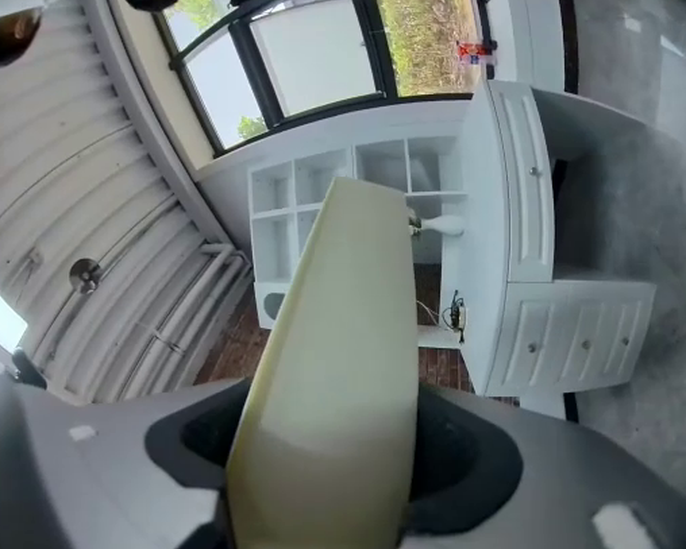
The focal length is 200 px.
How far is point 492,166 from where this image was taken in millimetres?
460

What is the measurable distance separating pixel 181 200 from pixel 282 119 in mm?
1112

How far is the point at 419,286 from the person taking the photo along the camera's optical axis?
143.0 centimetres

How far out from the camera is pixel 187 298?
1242 mm

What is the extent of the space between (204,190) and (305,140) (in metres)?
1.07

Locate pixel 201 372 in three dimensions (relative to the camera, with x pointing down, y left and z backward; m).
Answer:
(0.770, 1.097, -1.280)

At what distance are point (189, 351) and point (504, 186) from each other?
6.423ft

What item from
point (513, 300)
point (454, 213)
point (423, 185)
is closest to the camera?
point (513, 300)

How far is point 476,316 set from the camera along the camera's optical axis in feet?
2.21

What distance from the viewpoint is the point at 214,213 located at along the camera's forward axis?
1.67 metres

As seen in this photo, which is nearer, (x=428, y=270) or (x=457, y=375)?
(x=457, y=375)

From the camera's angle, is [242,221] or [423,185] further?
[242,221]

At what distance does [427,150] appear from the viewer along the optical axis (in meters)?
0.90

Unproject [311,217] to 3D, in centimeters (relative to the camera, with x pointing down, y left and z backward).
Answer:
(-33.3, 18.3, -115.9)

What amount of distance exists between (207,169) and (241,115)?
0.51 meters

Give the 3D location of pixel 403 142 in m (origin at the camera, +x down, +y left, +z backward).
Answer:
(-0.603, -0.279, -0.828)

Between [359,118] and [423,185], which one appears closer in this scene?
[359,118]

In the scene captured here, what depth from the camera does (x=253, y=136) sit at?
4.446 feet

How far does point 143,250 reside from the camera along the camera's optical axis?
118.3cm

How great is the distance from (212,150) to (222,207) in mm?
527

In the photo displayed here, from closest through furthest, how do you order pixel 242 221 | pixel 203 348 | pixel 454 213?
pixel 454 213 → pixel 203 348 → pixel 242 221

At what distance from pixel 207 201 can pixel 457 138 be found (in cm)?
191.6

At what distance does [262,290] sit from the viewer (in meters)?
1.14
